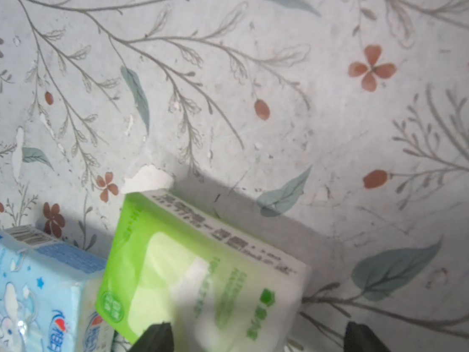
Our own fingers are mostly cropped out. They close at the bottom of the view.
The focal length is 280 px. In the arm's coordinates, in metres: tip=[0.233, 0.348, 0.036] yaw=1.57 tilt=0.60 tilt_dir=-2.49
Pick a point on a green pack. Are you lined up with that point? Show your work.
Green pack: at (194, 274)
Spot straight below the gripper: (258, 342)
Error right in the image: about -0.020 m
Error up in the image: about 0.021 m
Image right, in the arm's axes = (cos(yaw), sin(yaw)) = (cos(1.57), sin(1.57)) = (0.001, 1.000)
Image up, in the arm's axes = (-sin(yaw), cos(yaw)) = (-1.000, 0.001)
Move = error right * image right + error up * image up = -0.020 * (0.001, 1.000) + 0.021 * (-1.000, 0.001) = (-0.021, -0.020) m
Goal = tip + move = (0.233, 0.348) + (-0.021, -0.020) = (0.212, 0.328) m
Length of the move = sqrt((-0.021)^2 + (-0.020)^2) = 0.029 m
Lined up (within 0.02 m)? 0.029 >= 0.02, so no
